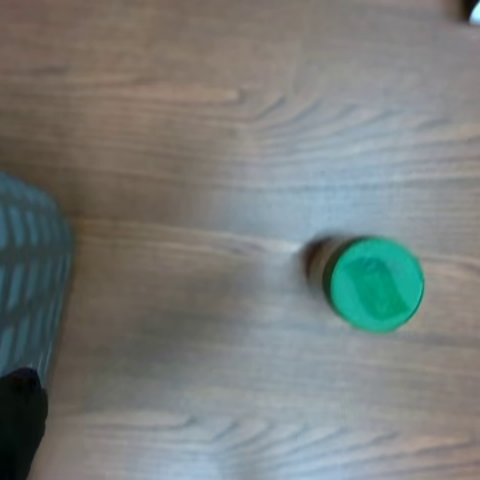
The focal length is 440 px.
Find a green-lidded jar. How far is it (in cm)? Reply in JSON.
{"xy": [366, 268], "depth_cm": 29.4}
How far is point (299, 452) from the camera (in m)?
0.381
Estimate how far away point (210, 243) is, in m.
0.371
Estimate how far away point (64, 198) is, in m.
0.363
